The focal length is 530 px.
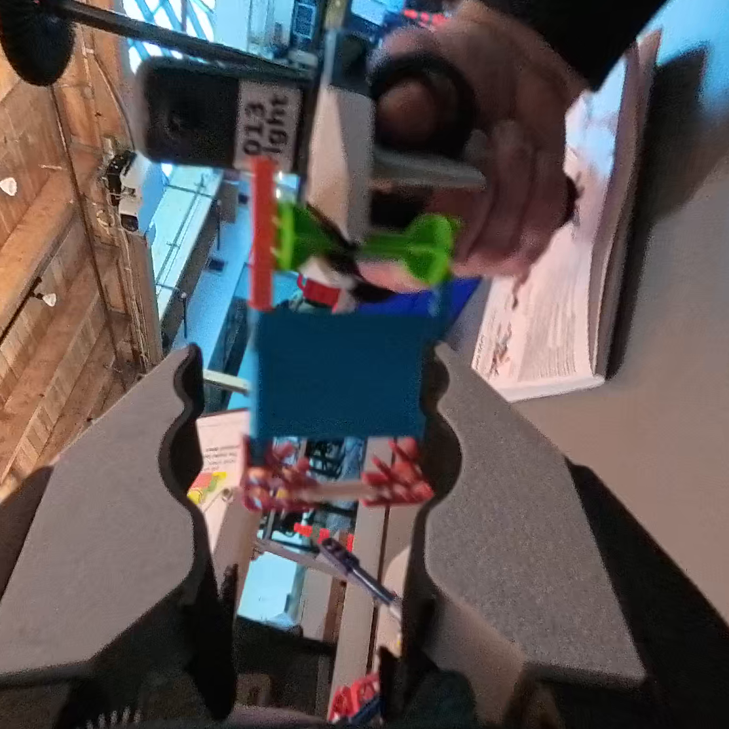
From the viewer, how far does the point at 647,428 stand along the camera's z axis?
0.790ft

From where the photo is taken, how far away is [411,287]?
0.700 feet

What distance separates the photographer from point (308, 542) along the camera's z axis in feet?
11.60

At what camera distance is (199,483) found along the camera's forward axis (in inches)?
17.83

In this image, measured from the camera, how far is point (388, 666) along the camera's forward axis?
21.0 centimetres

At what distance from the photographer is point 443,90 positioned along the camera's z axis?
0.640 feet

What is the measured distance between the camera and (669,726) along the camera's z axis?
5.7cm

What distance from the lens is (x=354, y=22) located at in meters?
4.71

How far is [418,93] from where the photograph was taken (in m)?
0.18
